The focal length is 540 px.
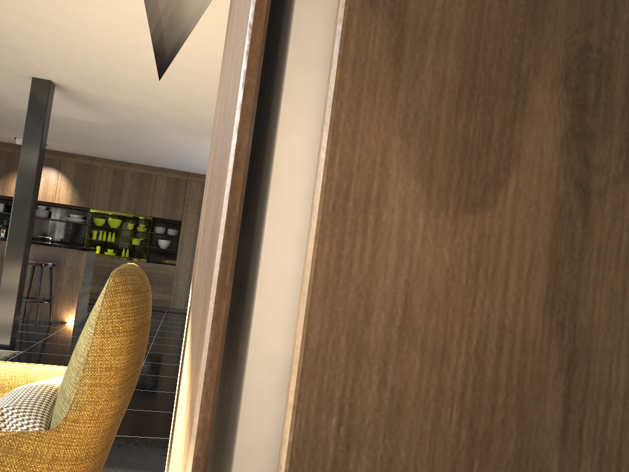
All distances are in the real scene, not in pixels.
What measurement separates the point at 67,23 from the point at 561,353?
14.4 ft

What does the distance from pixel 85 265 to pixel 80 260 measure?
16 cm

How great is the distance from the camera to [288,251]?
40 centimetres

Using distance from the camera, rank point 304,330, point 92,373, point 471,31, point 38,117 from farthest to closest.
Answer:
point 38,117 > point 92,373 > point 471,31 > point 304,330

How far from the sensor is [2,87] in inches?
237

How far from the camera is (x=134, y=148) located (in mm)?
8732

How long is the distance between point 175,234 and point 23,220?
557 cm

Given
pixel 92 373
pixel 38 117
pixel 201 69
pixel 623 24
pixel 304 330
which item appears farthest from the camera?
pixel 38 117

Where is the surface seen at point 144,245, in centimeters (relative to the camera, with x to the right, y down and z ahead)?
(-335, 4, 1073)

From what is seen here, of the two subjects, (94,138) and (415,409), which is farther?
(94,138)

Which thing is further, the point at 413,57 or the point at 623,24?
the point at 623,24

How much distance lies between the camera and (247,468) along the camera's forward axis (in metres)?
0.39

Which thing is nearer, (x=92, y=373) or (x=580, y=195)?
(x=580, y=195)

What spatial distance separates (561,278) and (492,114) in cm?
14

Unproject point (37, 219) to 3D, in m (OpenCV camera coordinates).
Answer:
(-5.43, -0.46, 10.67)

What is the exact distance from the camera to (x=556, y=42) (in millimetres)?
426

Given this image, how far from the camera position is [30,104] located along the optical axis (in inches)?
214

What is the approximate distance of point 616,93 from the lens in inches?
17.2

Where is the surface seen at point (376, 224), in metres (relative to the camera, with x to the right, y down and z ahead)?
(0.04, -0.01, 0.39)

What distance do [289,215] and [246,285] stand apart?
99 millimetres

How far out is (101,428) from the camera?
56.4 inches

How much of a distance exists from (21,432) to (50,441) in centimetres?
7

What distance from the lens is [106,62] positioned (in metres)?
4.72
